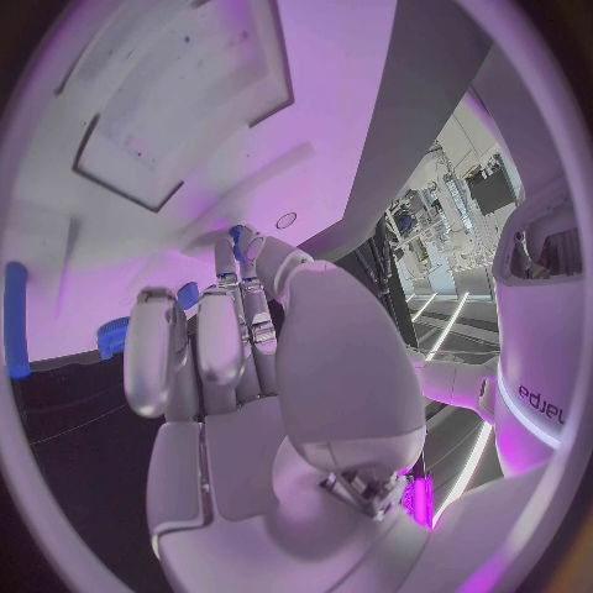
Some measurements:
How far away from the viewer does the surface at (412, 216) sit? Answer in millimeters. No need to be exact. 2391mm
How far away from the viewer does the board seen at (148, 247) sit? Answer in millimeters. No need to be exact. 87mm
How far away from the viewer does the surface at (415, 220) sit? Answer in millimeters. No need to be exact. 2425mm
How far away from the viewer does the surface at (371, 171) sit? Answer in millimeters. No need to be exact. 149mm
